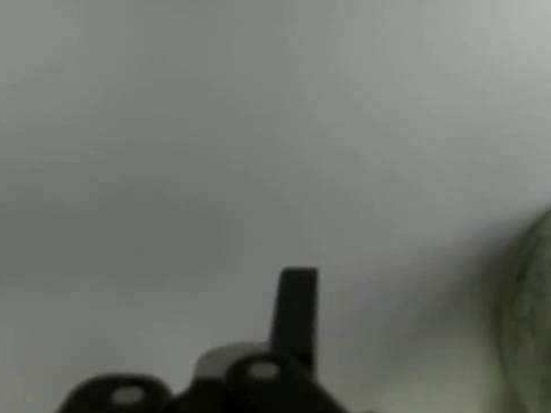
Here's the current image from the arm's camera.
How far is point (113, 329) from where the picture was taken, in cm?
The depth is 24.2cm.
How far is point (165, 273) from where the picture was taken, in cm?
Point (165, 273) sits about 23.9cm away.
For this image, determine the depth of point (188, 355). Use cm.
I'd say 24.0cm.
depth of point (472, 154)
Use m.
The depth is 0.225m.
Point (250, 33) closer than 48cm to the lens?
Yes.
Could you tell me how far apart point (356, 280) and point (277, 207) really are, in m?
Roughly 0.030m.
